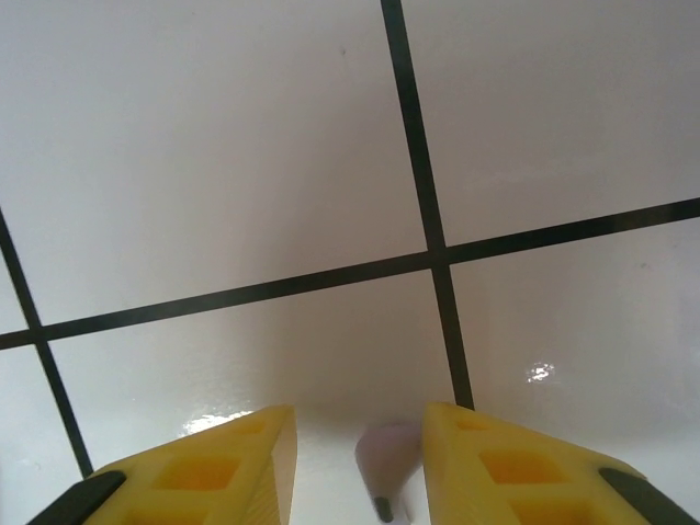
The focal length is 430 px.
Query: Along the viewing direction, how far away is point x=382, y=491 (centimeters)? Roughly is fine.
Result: 10cm or so.
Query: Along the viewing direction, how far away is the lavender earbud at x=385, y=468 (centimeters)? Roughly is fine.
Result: 10cm or so.
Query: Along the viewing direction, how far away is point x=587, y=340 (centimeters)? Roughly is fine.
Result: 9cm or so.
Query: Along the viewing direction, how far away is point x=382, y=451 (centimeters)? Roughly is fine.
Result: 10cm or so.
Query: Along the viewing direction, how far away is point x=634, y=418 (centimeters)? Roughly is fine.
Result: 10cm or so.
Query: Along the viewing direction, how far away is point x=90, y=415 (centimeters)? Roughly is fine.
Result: 11cm or so.
